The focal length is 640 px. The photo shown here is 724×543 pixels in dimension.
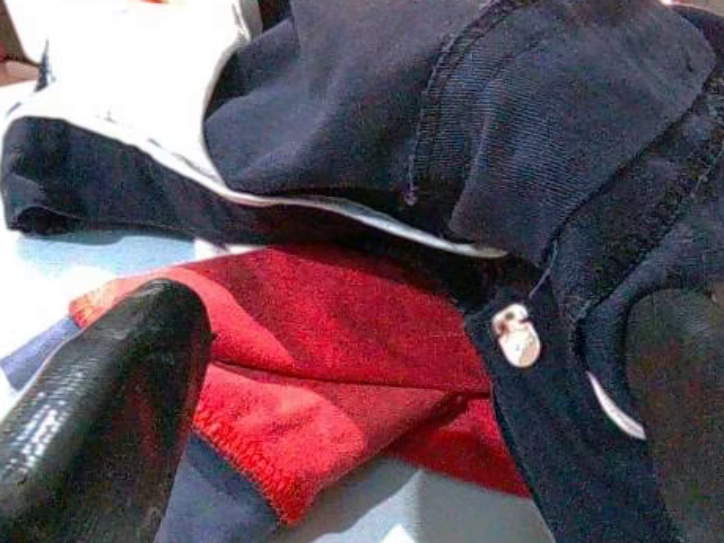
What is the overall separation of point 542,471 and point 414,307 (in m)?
0.06

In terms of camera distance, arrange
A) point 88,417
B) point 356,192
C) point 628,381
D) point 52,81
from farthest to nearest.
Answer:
1. point 52,81
2. point 356,192
3. point 628,381
4. point 88,417

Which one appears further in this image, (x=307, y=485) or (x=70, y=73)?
(x=70, y=73)

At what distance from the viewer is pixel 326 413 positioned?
14.9 centimetres

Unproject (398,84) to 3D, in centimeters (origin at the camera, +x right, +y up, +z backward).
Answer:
(0.8, 4.1, -14.0)

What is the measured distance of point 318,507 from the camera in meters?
0.14

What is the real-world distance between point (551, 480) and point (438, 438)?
34 mm

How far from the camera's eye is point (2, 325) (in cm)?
18.2

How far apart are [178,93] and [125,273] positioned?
60mm

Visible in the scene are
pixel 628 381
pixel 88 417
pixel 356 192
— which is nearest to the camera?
pixel 88 417

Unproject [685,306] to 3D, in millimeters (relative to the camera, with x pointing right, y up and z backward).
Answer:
(46, -5, -89)

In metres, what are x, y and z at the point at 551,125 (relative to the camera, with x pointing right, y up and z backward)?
(0.035, 0.027, -0.117)

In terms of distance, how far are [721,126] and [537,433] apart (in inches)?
2.84

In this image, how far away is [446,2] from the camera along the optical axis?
0.460 ft

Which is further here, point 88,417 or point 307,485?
point 307,485

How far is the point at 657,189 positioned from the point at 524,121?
27 mm

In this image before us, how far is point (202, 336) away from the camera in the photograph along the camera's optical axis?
0.306ft

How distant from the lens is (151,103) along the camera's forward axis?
20.2cm

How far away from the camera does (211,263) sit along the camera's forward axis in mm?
181

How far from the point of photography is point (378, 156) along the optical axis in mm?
154

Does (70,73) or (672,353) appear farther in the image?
(70,73)

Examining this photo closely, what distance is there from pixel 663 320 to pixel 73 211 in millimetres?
207

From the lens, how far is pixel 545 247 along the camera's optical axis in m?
0.12
